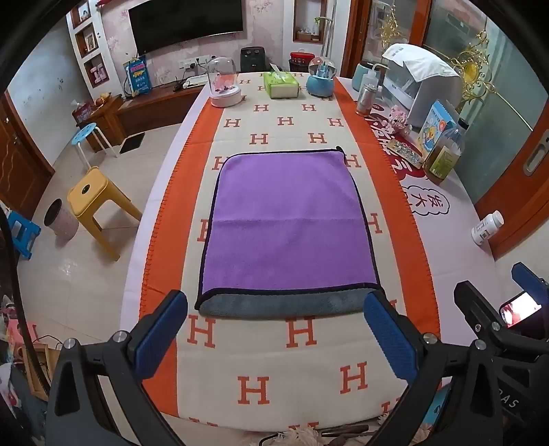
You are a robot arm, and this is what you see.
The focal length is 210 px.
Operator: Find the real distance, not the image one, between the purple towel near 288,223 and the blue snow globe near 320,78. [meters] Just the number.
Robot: 0.567
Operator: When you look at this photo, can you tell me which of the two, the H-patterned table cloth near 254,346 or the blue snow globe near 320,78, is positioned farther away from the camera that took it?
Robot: blue snow globe
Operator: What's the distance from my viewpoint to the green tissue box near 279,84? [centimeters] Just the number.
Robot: 56.5
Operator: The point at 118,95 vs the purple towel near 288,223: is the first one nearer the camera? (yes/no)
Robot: no
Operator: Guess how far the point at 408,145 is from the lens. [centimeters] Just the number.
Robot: 51.9
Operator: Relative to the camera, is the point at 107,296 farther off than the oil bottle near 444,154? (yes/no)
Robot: yes
